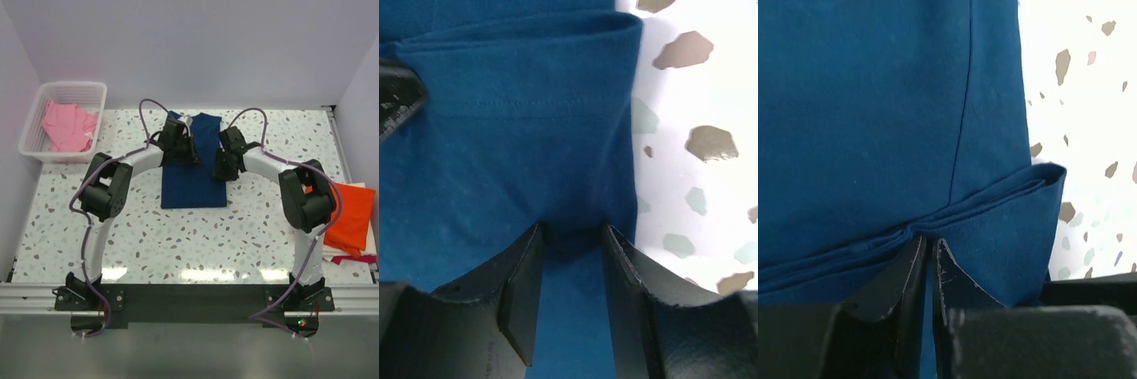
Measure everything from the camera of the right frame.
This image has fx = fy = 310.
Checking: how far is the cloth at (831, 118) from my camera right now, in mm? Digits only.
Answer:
131
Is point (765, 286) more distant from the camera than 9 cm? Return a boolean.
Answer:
True
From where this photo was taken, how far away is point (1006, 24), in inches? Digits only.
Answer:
6.4
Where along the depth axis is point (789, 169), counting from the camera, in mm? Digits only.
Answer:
125
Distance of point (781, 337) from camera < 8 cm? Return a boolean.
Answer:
True
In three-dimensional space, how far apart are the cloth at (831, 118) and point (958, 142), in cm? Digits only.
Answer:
6.3
